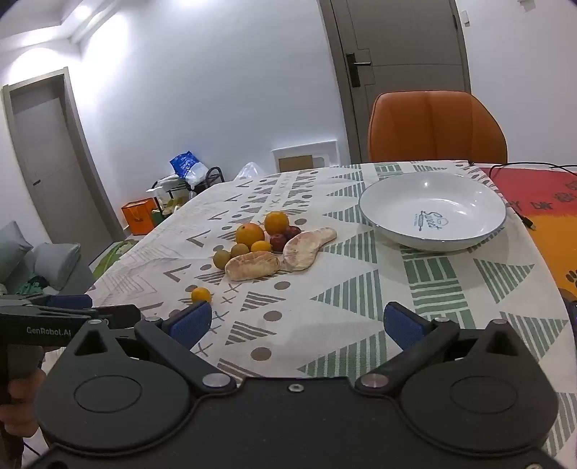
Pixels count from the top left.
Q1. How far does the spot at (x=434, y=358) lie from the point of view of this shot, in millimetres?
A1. 65 mm

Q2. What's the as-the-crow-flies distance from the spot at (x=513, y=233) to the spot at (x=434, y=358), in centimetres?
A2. 31.7 cm

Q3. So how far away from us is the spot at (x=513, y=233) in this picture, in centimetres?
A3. 26.5 cm

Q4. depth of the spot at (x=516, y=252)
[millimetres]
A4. 245 mm

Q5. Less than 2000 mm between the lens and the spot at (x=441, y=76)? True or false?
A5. True

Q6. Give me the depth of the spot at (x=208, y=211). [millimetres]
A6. 552 mm

